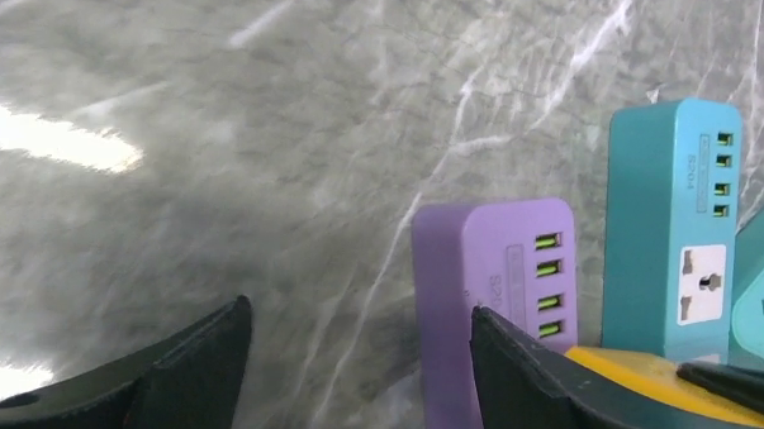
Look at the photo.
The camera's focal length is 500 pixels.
Turn the image a quarter turn counterclockwise. Which of the white plug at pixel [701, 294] or the teal power strip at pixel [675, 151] would then be further left?
1: the white plug
2: the teal power strip
2
If the white plug were moved farther out on its current side of the gripper, which way would it go in the image, left or right?
1: right
2: left
1
If the image is revealed gradually from the bottom up, which of the white plug or the teal power strip appears last?
1: the teal power strip
2: the white plug
1
To look directly at the white plug, should a person sharing the camera's viewpoint turn left or right?
1: right
2: left
1
